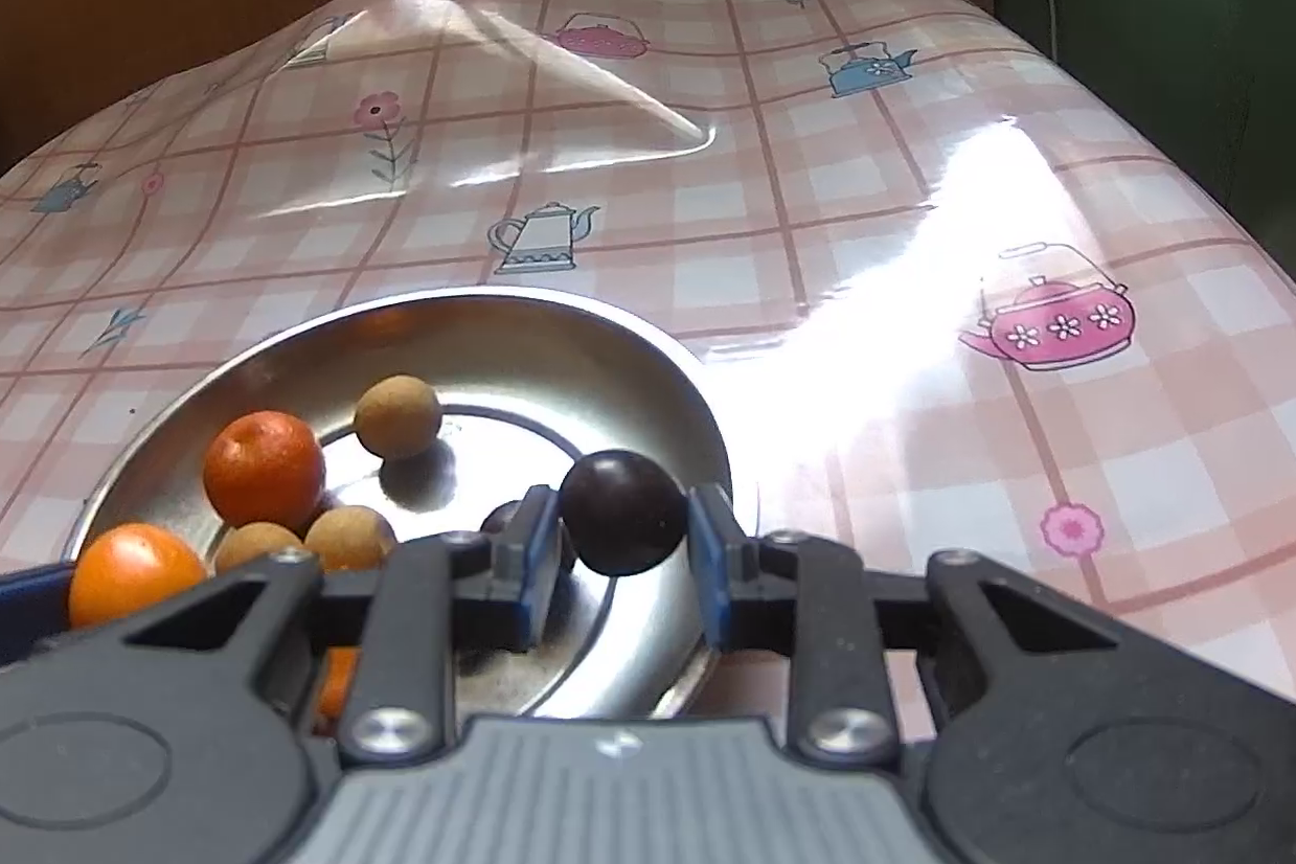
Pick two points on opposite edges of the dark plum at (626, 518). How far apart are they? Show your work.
Actual span ≈ 2.3 cm
Opposite edges: (606, 450), (643, 572)
Span in pixels = √((643 − 606)² + (572 − 450)²) = 127 px
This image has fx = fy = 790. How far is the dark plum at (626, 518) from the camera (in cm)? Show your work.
Distance = focal length × actual span / span in pixels = 790 × 2.3 / 127 = 14.3 cm
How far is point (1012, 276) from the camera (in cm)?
24.3
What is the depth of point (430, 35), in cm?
43.7
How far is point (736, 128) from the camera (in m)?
0.367
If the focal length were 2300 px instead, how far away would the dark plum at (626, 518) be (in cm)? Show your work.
Distance = focal length × actual span / span in pixels = 2300 × 2.3 / 127 = 41.7 cm
